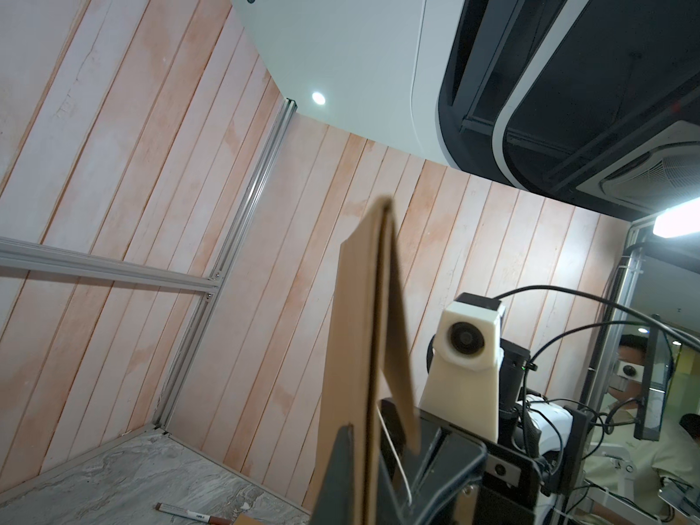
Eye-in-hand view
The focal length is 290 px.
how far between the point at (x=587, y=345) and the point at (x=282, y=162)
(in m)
0.969 meters.
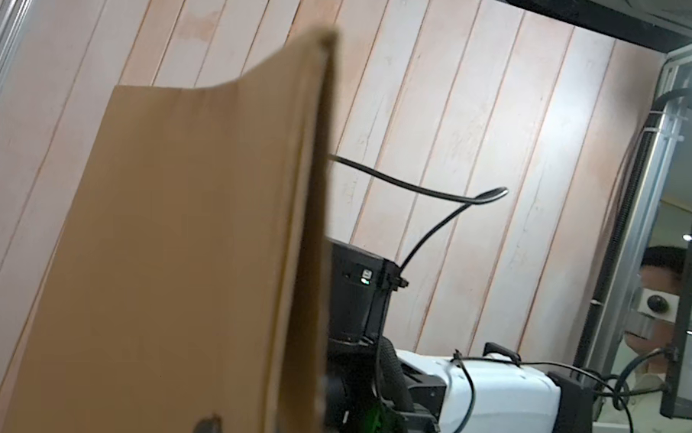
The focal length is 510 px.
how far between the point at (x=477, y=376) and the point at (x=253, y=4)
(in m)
0.620 meters.
